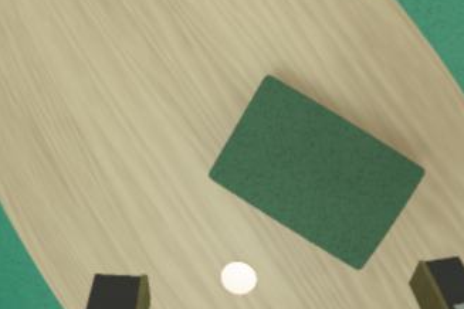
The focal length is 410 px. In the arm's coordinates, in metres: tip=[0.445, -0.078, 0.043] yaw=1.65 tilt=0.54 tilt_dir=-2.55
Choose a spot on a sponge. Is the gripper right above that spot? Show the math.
Sponge: pixel (315, 172)
Spot straight below the gripper: (307, 197)
Error right in the picture ≈ 0.005 m
Error up in the picture ≈ 0.016 m
Picture right, in the arm's axes = (cos(yaw), sin(yaw)) = (cos(1.65), sin(1.65)) = (-0.079, 0.997)
Picture up, in the arm's axes = (-sin(yaw), cos(yaw)) = (-0.997, -0.079)
Move = error right * picture right + error up * picture up = 0.005 * (-0.079, 0.997) + 0.016 * (-0.997, -0.079) = (-0.016, 0.004) m
Goal = tip + move = (0.445, -0.078) + (-0.016, 0.004) = (0.429, -0.074) m
Distance to move = sqrt((-0.016)^2 + 0.004^2) = 0.016 m
Lined up (within 0.02 m)? 0.016 < 0.02, so yes
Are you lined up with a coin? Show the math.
Coin: pixel (239, 277)
Spot straight below the gripper: (307, 197)
Error right in the picture ≈ -0.045 m
Error up in the picture ≈ -0.065 m
Picture right, in the arm's axes = (cos(yaw), sin(yaw)) = (cos(1.65), sin(1.65)) = (-0.079, 0.997)
Picture up, in the arm's axes = (-sin(yaw), cos(yaw)) = (-0.997, -0.079)
Move = error right * picture right + error up * picture up = -0.045 * (-0.079, 0.997) + (-0.065) * (-0.997, -0.079) = (0.068, -0.040) m
Goal = tip + move = (0.445, -0.078) + (0.068, -0.040) = (0.513, -0.118) m
Distance to move = sqrt(0.068^2 + (-0.040)^2) = 0.079 m
Lined up (within 0.02 m)? 0.079 >= 0.02, so no
